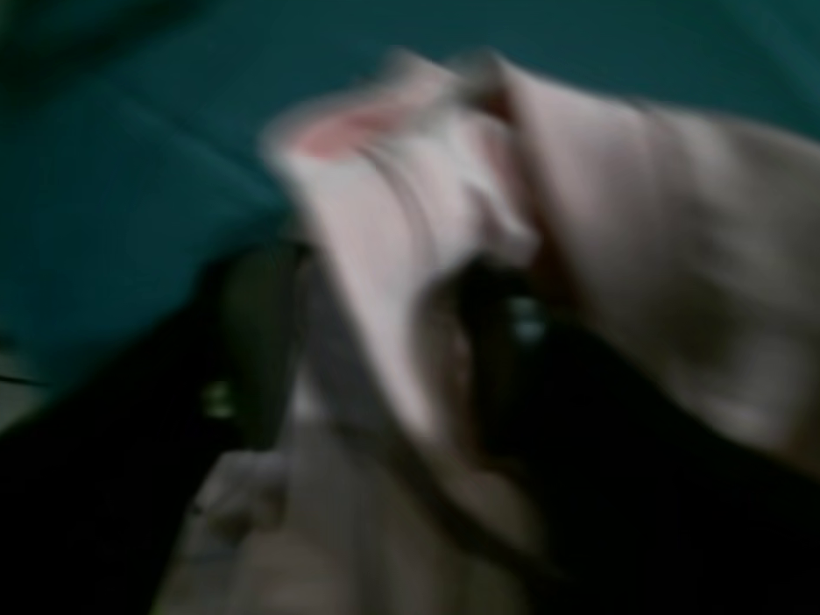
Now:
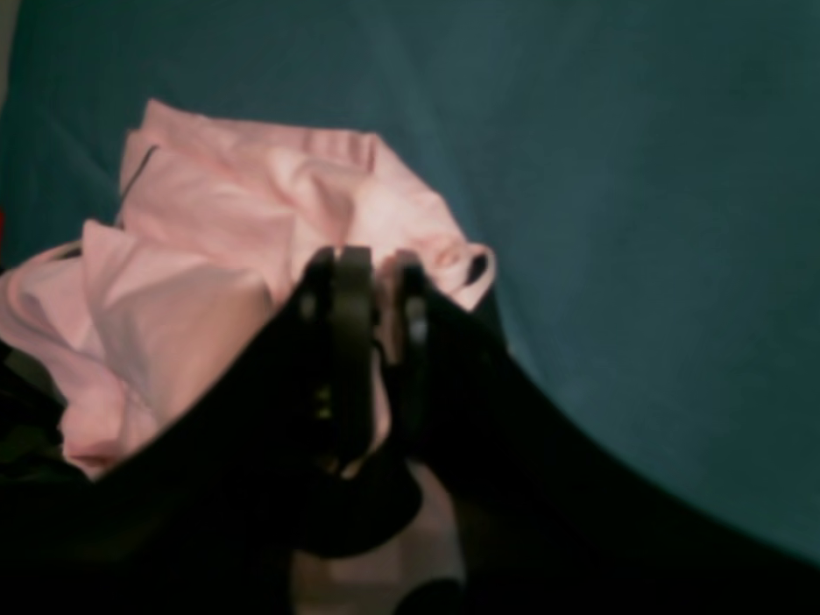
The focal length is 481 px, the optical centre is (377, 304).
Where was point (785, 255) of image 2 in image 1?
out of view
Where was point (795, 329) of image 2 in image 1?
out of view
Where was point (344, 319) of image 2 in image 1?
moved
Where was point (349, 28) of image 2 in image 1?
[777, 77]
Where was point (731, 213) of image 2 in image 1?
out of view
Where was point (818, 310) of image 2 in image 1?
out of view
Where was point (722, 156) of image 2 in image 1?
out of view
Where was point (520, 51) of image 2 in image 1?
out of view
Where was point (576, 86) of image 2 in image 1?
out of view
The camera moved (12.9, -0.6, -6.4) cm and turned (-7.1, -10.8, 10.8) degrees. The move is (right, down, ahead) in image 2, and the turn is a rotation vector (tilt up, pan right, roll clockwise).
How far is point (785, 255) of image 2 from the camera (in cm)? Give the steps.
Same point in image 1: out of view, so can't triangulate
Depth by eye: about 9.1 cm
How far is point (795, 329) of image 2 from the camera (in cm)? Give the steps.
Same point in image 1: out of view, so can't triangulate
Depth by eye: about 8.9 cm
